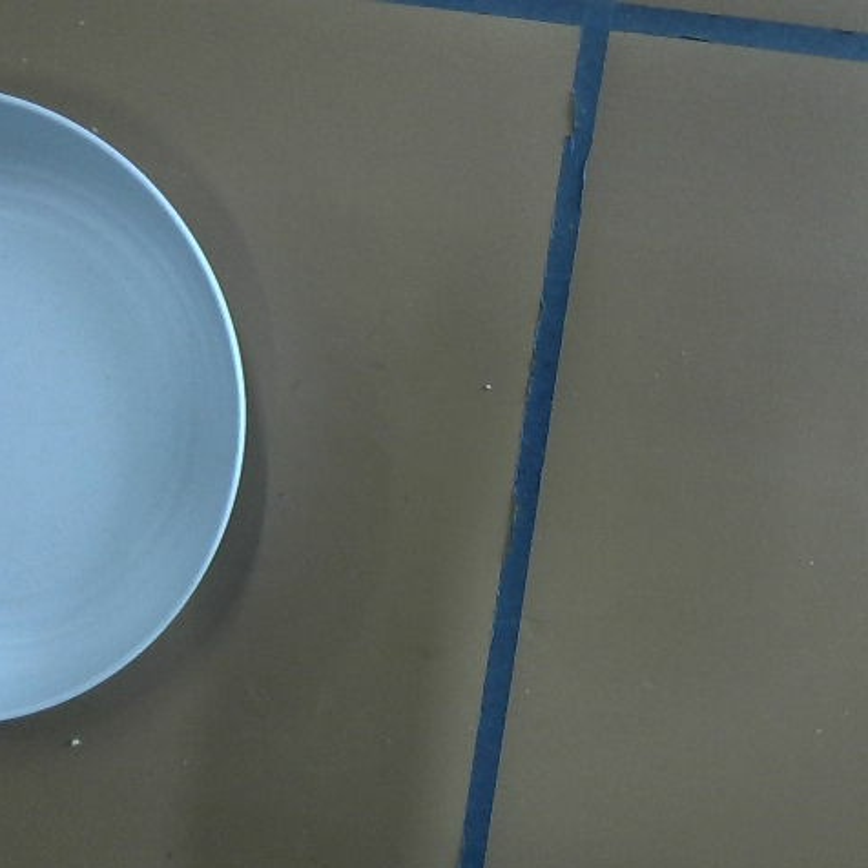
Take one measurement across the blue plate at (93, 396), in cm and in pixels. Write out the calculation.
Actual span ≈ 19.5 cm
Edges: (92, 135), (92, 684)
Apparent span = 684 - 135 = 549 px
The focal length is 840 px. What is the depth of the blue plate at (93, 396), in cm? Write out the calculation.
Distance from the camera = focal length * actual span / apparent span = 840 * 19.5 / 549 = 29.8 cm
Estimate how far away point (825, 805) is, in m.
0.32
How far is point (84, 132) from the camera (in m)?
0.29
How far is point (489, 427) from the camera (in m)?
0.32
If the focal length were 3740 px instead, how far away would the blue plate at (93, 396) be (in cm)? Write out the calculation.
Distance from the camera = focal length * actual span / apparent span = 3740 * 19.5 / 549 = 132.8 cm
